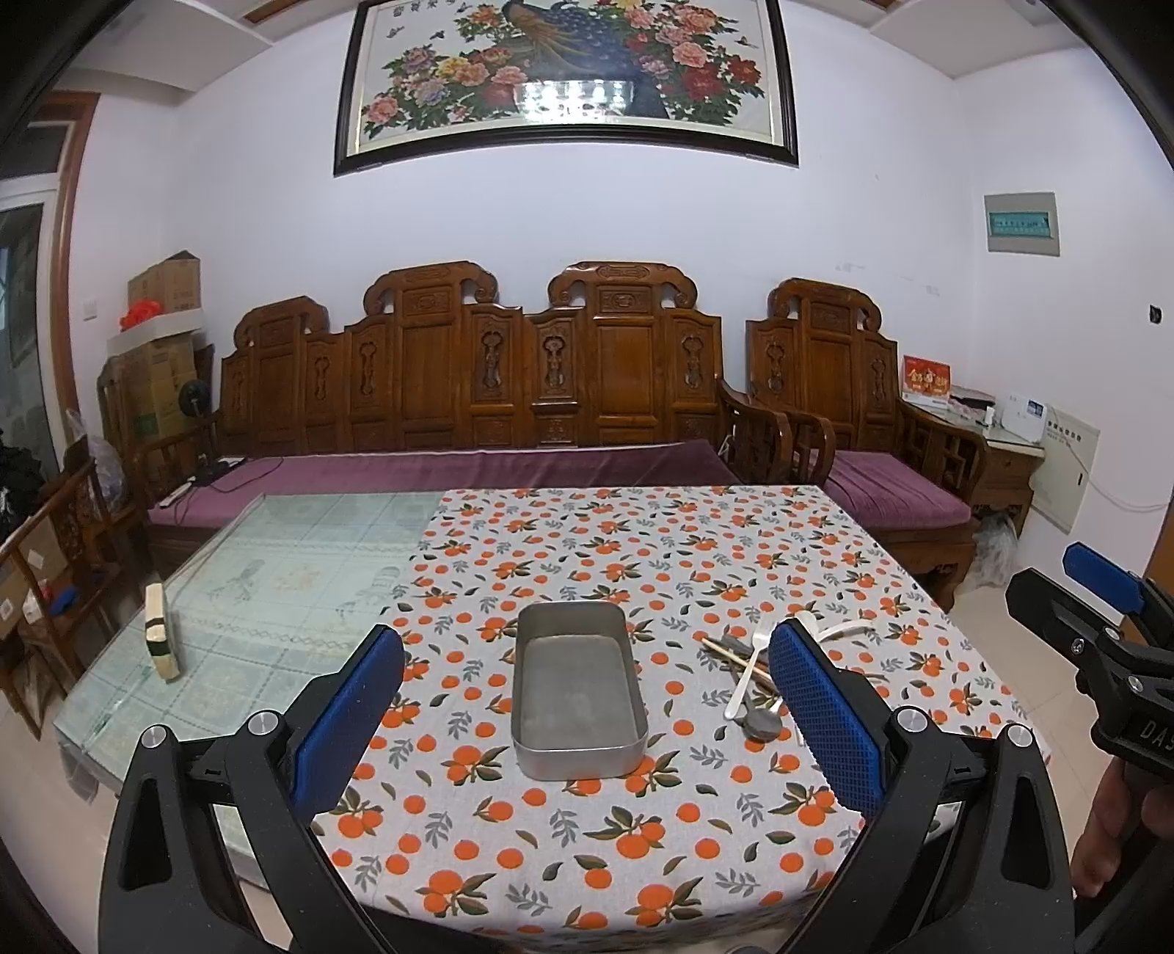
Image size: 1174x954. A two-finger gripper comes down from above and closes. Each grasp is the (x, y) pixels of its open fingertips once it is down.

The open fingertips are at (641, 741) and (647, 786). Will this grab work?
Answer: No

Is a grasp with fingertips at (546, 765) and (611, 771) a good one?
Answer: No

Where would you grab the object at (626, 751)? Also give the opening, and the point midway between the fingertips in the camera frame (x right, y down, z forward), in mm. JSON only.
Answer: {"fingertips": [[575, 747], [576, 792]], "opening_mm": 50, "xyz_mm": [-9, 240, 352]}

